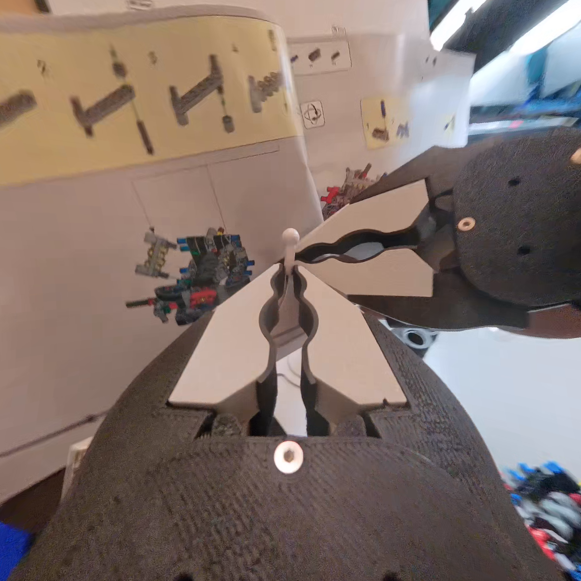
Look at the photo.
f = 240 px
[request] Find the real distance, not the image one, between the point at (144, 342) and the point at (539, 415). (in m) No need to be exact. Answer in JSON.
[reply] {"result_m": 0.43}
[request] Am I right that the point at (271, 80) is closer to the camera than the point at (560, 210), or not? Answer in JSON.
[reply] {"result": false}
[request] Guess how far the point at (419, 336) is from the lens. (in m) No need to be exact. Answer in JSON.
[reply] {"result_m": 0.37}
